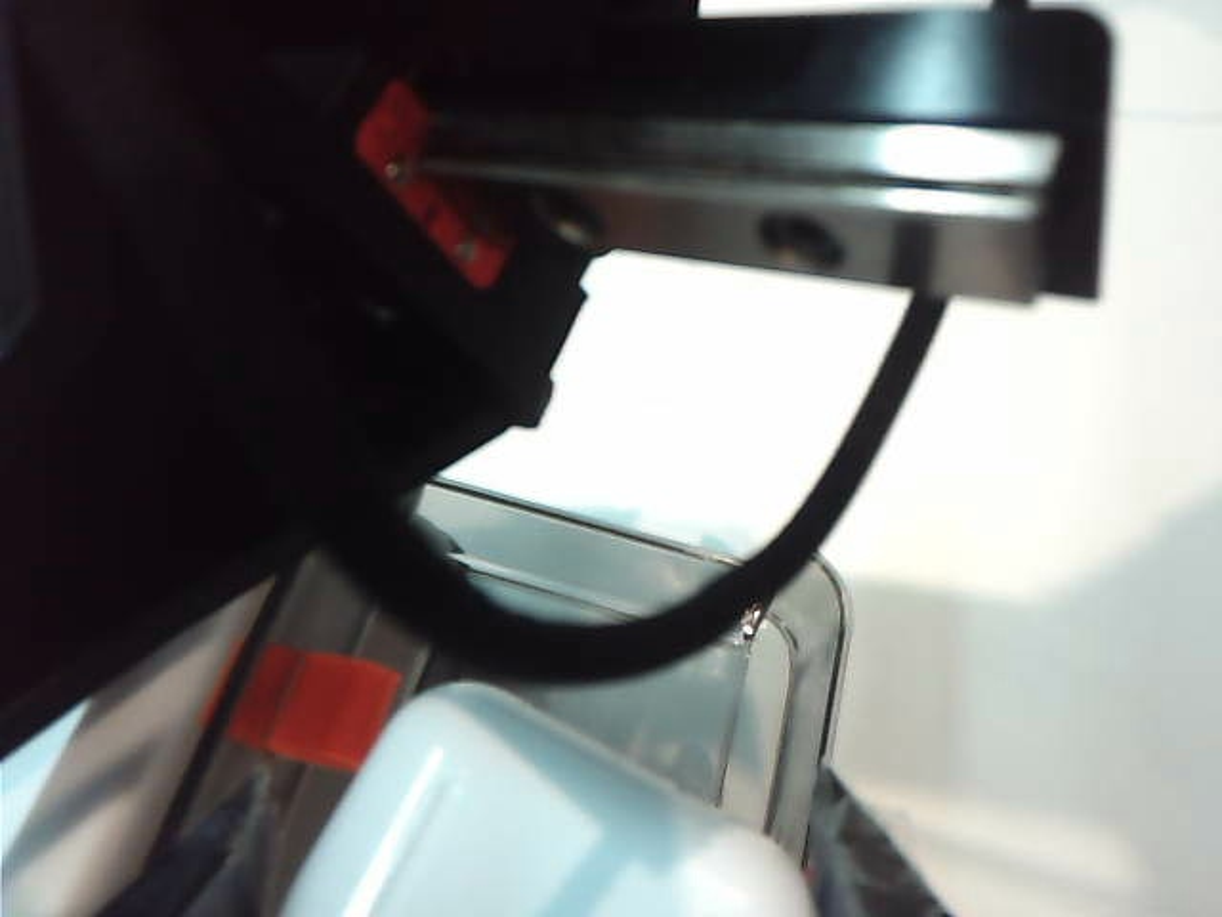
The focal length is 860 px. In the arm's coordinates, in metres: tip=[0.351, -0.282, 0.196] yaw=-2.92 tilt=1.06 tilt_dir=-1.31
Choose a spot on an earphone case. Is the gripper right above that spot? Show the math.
Earphone case: pixel (545, 831)
Spot straight below the gripper: (554, 825)
Offset right in the image ~ 0.000 m
Offset up in the image ~ -0.001 m
Image right, in the arm's axes = (cos(yaw), sin(yaw)) = (cos(-2.92), sin(-2.92)) = (-0.976, -0.220)
Image up, in the arm's axes = (-sin(yaw), cos(yaw)) = (0.220, -0.976)
Move = offset right * image right + offset up * image up = 0.000 * (-0.976, -0.220) + (-0.001) * (0.220, -0.976) = (0.000, 0.001) m
Goal = tip + move = (0.351, -0.282) + (0.000, 0.001) = (0.351, -0.281) m
Length of the move = sqrt(0.000**2 + 0.001**2) = 0.001 m
Lined up (within 0.02 m)? 0.001 < 0.02, so yes
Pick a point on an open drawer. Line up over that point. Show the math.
Open drawer: pixel (772, 652)
Spot straight below the gripper: (554, 825)
Offset right in the image ~ 0.045 m
Offset up in the image ~ 0.073 m
Image right, in the arm's axes = (cos(yaw), sin(yaw)) = (cos(-2.92), sin(-2.92)) = (-0.976, -0.220)
Image up, in the arm's axes = (-sin(yaw), cos(yaw)) = (0.220, -0.976)
Move = offset right * image right + offset up * image up = 0.045 * (-0.976, -0.220) + 0.073 * (0.220, -0.976) = (-0.028, -0.081) m
Goal = tip + move = (0.351, -0.282) + (-0.028, -0.081) = (0.323, -0.363) m
Length of the move = sqrt((-0.028)**2 + (-0.081)**2) = 0.086 m
Lined up already (within 0.02 m)? 0.086 >= 0.02, so no
